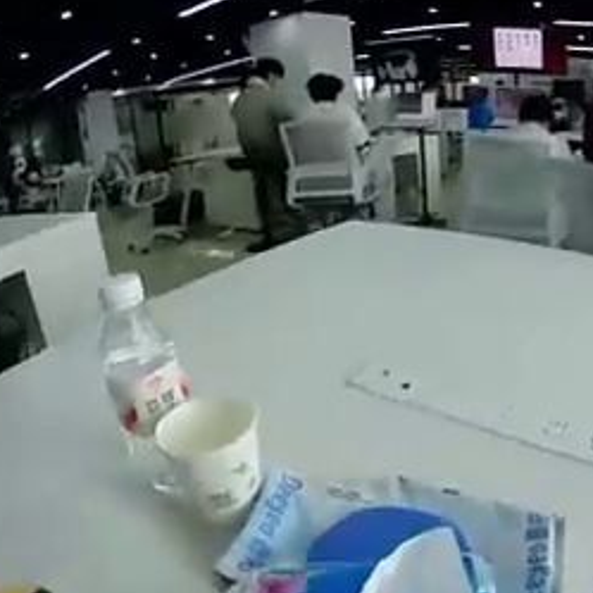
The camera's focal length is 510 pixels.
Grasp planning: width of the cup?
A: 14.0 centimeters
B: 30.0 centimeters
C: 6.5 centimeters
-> C: 6.5 centimeters
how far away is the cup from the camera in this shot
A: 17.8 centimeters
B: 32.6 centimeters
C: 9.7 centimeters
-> B: 32.6 centimeters
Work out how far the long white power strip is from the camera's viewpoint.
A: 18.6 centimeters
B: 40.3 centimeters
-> B: 40.3 centimeters
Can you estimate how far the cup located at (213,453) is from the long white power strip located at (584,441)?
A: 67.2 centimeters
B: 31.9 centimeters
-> B: 31.9 centimeters
